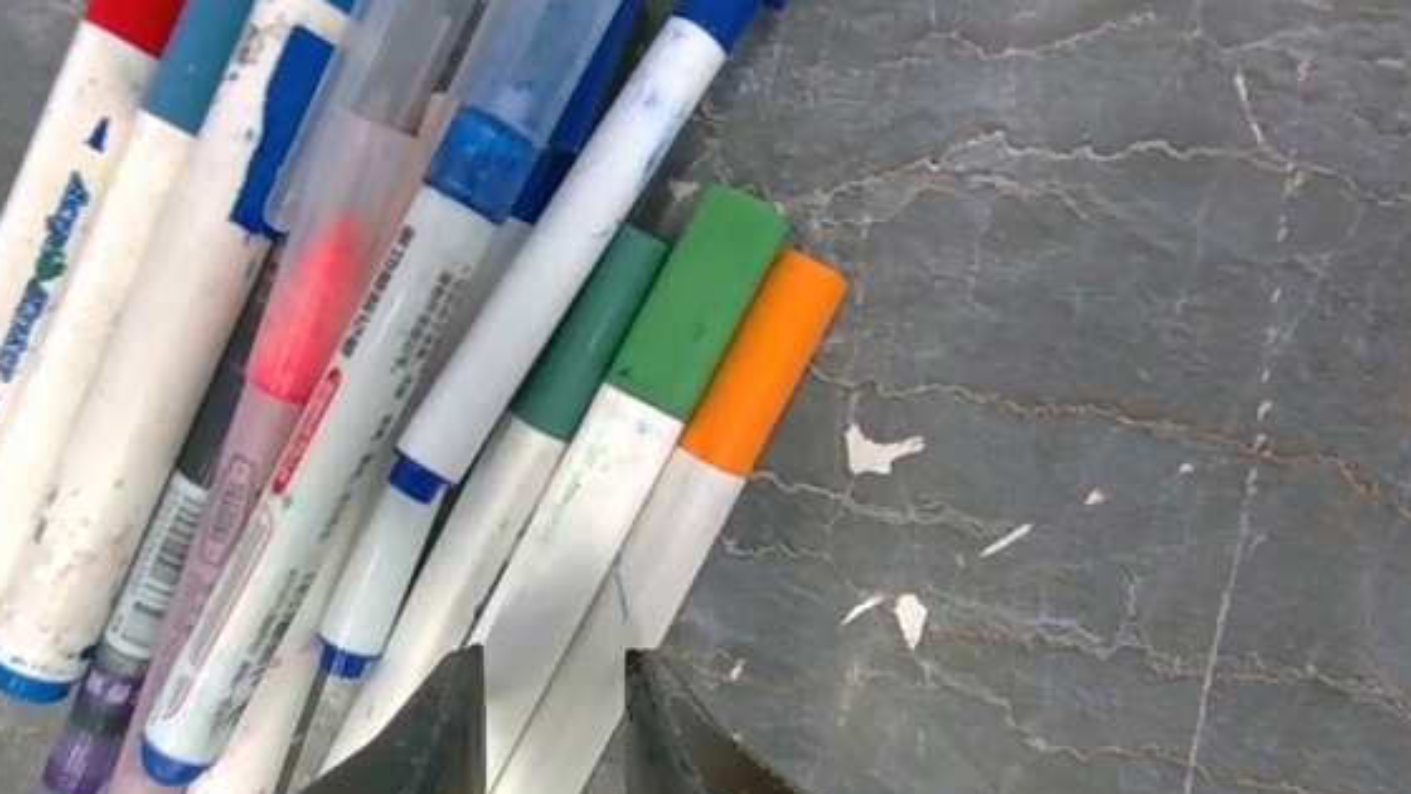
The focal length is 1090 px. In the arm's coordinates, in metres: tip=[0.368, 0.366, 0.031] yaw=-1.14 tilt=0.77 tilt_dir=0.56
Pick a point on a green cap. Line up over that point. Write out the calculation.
Green cap: at (568, 374)
Going straight down, the gripper lands at: (561, 659)
Error right in the image ≈ 0.002 m
Error up in the image ≈ 0.040 m
Image right, in the arm's axes = (cos(yaw), sin(yaw)) = (cos(-1.14), sin(-1.14)) = (0.418, -0.909)
Image up, in the arm's axes = (-sin(yaw), cos(yaw)) = (0.909, 0.418)
Move = error right * image right + error up * image up = 0.002 * (0.418, -0.909) + 0.040 * (0.909, 0.418) = (0.037, 0.015) m
Target = tip + move = (0.368, 0.366) + (0.037, 0.015) = (0.405, 0.381) m
Distance to move = sqrt(0.037^2 + 0.015^2) = 0.040 m
Lined up before the move (within 0.02 m)? 0.040 >= 0.02, so no
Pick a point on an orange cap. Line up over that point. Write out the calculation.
Orange cap: at (789, 316)
Going straight down, the gripper lands at: (561, 659)
Error right in the image ≈ 0.032 m
Error up in the image ≈ 0.048 m
Image right, in the arm's axes = (cos(yaw), sin(yaw)) = (cos(-1.14), sin(-1.14)) = (0.418, -0.909)
Image up, in the arm's axes = (-sin(yaw), cos(yaw)) = (0.909, 0.418)
Move = error right * image right + error up * image up = 0.032 * (0.418, -0.909) + 0.048 * (0.909, 0.418) = (0.057, -0.009) m
Target = tip + move = (0.368, 0.366) + (0.057, -0.009) = (0.425, 0.357) m
Distance to move = sqrt(0.057^2 + (-0.009)^2) = 0.058 m
Lined up before the move (within 0.02 m)? 0.058 >= 0.02, so no
